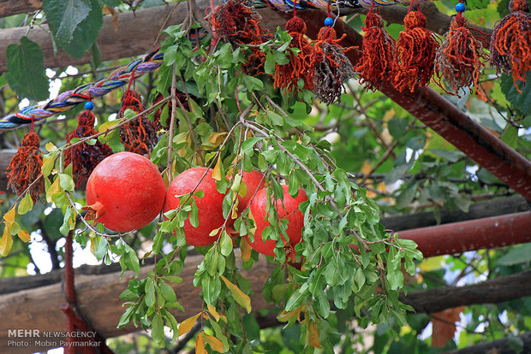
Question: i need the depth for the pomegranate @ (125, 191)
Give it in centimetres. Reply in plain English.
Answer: The distance from the camera to the pomegranate @ (125, 191) comes out to 113 centimetres.

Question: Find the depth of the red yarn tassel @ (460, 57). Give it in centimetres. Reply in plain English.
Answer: The red yarn tassel @ (460, 57) lies at roughly 111 centimetres from the camera.

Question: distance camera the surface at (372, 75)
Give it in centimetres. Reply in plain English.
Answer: The photo places the surface at (372, 75) at a depth of 117 centimetres.

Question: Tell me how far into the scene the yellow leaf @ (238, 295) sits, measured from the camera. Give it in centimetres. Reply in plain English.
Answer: The camera sees the yellow leaf @ (238, 295) at a depth of 117 centimetres.

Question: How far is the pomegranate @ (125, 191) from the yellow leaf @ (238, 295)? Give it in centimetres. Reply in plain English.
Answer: In the real scene, the pomegranate @ (125, 191) and the yellow leaf @ (238, 295) are separated by 19 centimetres, point to point.

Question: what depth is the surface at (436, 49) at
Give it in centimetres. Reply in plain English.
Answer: The z-distance from the camera to the surface at (436, 49) is 116 centimetres.

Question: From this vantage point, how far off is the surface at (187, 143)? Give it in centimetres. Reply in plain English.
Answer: The estimated depth of the surface at (187, 143) from the camera is 126 centimetres.

